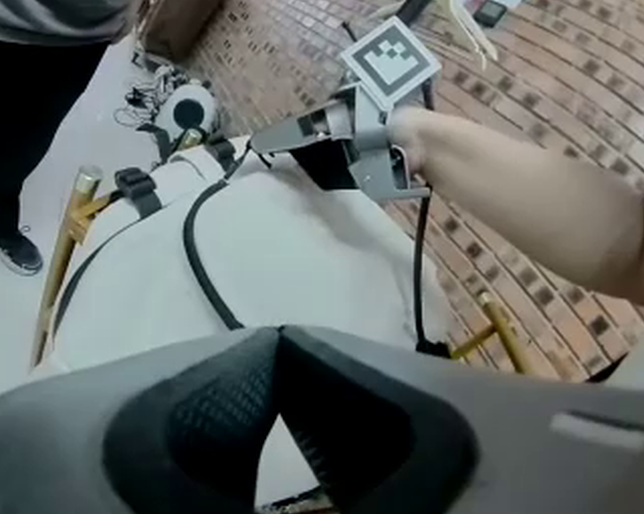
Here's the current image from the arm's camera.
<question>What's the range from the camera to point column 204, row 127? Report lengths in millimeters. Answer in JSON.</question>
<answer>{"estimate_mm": 1580}</answer>
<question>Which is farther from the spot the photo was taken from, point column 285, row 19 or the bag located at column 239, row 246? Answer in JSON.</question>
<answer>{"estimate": "point column 285, row 19"}</answer>
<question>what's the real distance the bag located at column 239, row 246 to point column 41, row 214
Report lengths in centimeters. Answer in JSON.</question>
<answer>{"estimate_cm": 105.9}</answer>
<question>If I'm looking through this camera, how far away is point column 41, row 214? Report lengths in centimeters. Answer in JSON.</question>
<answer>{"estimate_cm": 82.0}</answer>
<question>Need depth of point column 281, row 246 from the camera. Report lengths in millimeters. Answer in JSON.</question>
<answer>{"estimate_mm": 315}</answer>
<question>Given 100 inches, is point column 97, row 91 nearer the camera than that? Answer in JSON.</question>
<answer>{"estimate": true}</answer>
